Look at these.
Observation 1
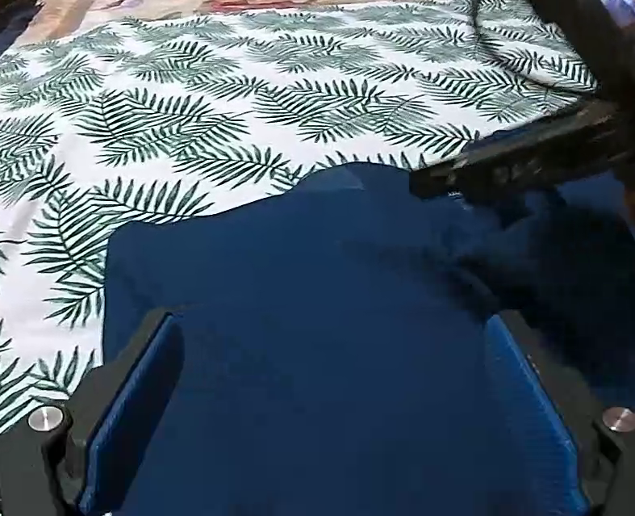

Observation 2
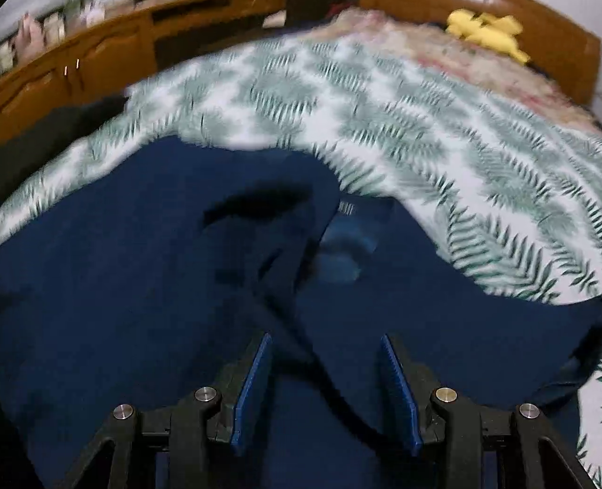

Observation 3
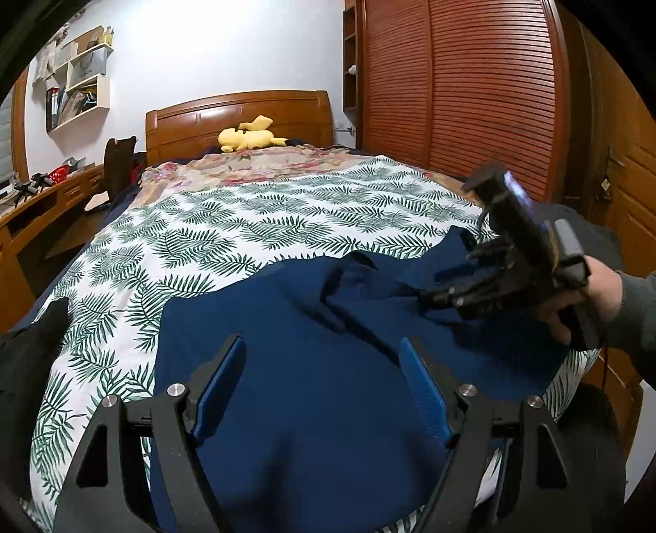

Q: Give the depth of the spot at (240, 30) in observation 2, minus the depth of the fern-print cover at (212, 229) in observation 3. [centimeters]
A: 70.1
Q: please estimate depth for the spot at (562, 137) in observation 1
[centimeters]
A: 19.5
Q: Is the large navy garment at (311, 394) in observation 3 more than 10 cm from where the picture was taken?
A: yes
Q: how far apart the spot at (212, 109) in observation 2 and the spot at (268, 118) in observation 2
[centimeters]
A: 11.2
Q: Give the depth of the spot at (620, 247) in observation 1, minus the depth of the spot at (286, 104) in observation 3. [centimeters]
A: -128.6
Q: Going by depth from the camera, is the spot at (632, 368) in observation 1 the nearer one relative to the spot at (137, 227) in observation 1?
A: yes
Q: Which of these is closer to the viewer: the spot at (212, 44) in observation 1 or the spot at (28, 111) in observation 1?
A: spot at (28, 111) in observation 1
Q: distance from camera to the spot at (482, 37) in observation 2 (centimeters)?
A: 100.5
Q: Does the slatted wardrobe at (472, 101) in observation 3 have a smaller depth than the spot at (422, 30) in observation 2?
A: yes
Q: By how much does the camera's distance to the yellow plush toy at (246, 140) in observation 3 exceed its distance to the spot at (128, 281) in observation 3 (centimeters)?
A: 105.5
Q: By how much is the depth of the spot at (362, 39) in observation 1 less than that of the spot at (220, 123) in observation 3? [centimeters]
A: 72.0
